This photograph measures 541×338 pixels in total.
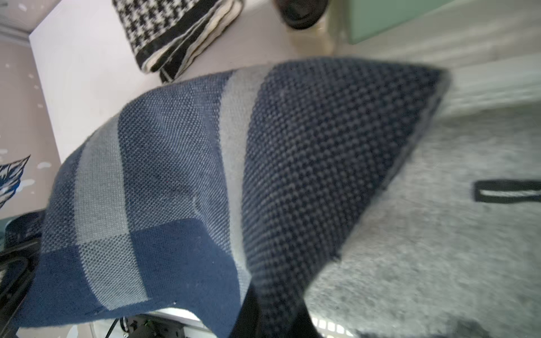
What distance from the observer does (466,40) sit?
0.617 feet

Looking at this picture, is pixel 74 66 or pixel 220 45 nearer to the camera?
pixel 220 45

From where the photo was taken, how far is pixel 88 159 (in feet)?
0.400

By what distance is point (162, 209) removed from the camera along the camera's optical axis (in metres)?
0.124

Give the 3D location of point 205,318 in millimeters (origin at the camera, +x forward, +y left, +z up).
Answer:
(149, 51, -111)

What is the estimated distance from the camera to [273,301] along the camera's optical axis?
0.062 metres

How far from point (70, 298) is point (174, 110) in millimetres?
134

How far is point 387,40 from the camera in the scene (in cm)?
21.2

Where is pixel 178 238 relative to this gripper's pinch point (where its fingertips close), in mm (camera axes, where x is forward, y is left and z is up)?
(35, 64, 5)

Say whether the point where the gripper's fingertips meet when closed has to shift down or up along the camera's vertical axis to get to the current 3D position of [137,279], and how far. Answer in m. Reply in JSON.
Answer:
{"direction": "down", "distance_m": 0.023}

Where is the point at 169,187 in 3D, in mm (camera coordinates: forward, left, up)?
(120, 64, -12)

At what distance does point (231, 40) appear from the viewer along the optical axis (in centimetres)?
28.4

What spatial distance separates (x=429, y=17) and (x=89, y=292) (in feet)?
1.217

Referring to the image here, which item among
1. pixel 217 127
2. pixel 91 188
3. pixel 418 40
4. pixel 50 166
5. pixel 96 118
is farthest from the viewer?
pixel 50 166

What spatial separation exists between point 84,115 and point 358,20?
1.961 feet

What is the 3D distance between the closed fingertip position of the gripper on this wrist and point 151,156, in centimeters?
9.6

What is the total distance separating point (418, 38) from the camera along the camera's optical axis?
202mm

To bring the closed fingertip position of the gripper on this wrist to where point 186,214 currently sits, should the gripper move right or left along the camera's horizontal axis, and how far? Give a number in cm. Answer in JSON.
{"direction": "left", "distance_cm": 5.6}

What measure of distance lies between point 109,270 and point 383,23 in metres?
0.310

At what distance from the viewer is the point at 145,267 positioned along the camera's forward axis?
133mm

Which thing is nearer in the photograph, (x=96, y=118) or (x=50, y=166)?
(x=96, y=118)

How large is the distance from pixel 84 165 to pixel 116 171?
0.023 m

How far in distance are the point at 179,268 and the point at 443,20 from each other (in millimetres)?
325

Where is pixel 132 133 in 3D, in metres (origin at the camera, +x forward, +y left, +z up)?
(0.115, 0.084, 0.019)

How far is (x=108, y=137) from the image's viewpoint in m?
0.119

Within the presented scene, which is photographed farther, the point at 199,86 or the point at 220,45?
the point at 220,45

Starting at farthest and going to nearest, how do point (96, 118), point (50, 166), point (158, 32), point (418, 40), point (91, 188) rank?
point (50, 166), point (96, 118), point (158, 32), point (418, 40), point (91, 188)
